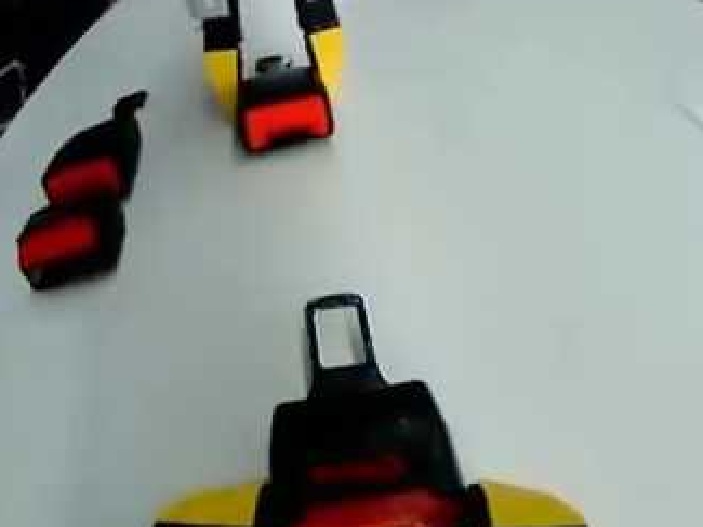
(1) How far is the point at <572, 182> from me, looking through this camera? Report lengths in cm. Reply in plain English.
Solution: The point at <572, 182> has a depth from the camera of 21.8 cm.
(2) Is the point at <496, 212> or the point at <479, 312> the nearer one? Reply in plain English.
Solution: Of the point at <479, 312> and the point at <496, 212>, the one nearer the lens is the point at <479, 312>.
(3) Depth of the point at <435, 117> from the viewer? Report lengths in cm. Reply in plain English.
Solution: From the look of it, the point at <435, 117> is 26.6 cm from the camera.
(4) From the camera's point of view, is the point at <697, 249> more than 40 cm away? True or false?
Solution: False.
